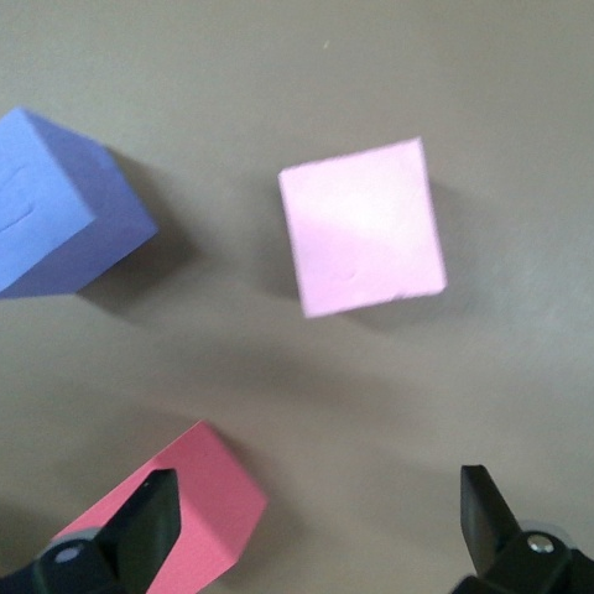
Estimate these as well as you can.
Q1. Could you tell me the width of the pale pink block at (359,209)?
A1. Around 58 millimetres

Q2. Report the depth value at the pale pink block at (359,209).
A2. Around 195 millimetres

Q3. What distance separates the light blue block at (48,213) from the camera?
A3. Around 199 millimetres

